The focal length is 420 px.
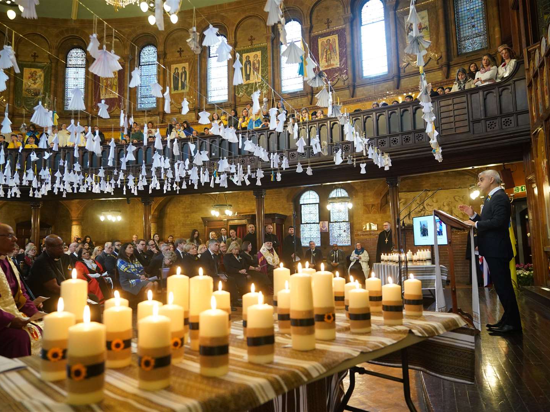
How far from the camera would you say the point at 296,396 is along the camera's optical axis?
87.9 inches

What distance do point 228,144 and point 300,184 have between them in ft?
9.07

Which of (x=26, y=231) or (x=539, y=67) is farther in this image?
(x=26, y=231)

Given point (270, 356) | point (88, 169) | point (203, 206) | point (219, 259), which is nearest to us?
point (270, 356)

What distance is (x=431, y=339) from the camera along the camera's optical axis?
2363 millimetres

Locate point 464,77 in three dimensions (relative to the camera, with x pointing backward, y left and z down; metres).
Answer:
(-11.36, -5.09, -3.47)

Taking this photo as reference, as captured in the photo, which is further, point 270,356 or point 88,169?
point 88,169

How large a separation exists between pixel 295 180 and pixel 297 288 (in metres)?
12.5

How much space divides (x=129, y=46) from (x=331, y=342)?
20412mm

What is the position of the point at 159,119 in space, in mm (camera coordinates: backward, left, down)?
(-18716, 5188, -3855)

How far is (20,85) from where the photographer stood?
738 inches

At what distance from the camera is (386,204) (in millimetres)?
15413

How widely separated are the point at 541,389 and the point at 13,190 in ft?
48.2

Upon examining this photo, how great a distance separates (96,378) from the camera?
3.49 ft

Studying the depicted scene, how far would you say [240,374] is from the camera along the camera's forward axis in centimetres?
126

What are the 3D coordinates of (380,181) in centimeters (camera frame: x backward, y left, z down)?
(-1527, -383, -88)

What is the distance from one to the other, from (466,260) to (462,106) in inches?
216

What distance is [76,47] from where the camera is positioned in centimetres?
1976

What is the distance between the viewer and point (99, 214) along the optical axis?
1896 centimetres

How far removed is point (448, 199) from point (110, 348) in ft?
47.7

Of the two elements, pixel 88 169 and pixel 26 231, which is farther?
pixel 26 231

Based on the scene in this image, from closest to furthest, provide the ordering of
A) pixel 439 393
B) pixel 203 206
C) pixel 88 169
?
pixel 439 393, pixel 88 169, pixel 203 206

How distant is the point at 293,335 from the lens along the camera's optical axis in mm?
1491
